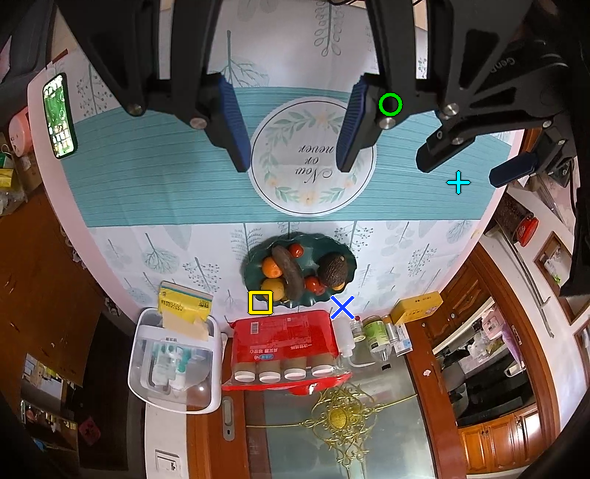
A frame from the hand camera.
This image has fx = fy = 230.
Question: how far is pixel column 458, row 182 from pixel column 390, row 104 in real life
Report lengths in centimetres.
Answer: 45.1

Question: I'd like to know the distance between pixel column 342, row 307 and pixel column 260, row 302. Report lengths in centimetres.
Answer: 24.4

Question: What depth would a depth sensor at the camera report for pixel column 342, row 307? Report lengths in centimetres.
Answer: 63.1

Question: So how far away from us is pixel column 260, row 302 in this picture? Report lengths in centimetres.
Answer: 56.4

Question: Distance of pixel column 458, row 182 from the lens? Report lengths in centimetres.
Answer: 38.4

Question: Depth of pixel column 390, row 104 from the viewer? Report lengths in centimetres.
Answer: 6.8

